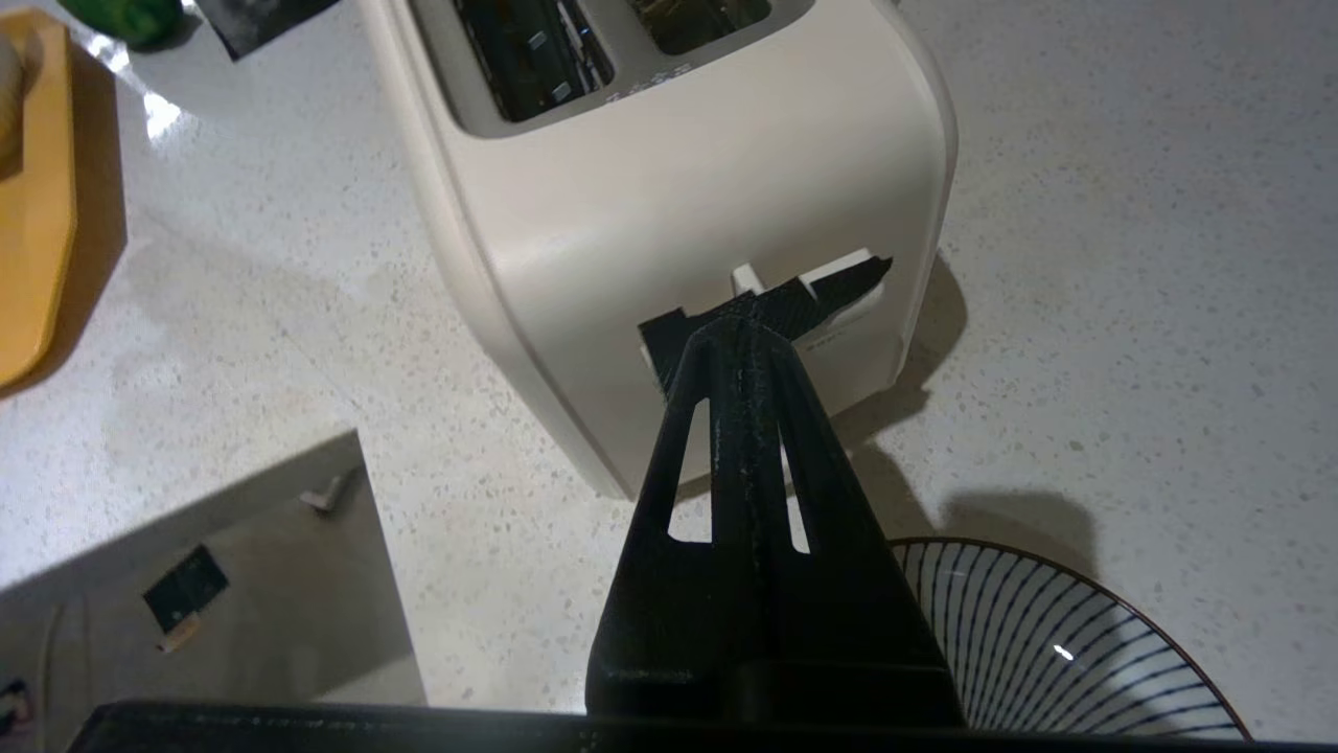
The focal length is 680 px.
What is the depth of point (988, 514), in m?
0.274
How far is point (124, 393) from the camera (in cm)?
34.2
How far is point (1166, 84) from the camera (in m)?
0.336
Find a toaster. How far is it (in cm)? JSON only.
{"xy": [681, 153], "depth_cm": 14.8}
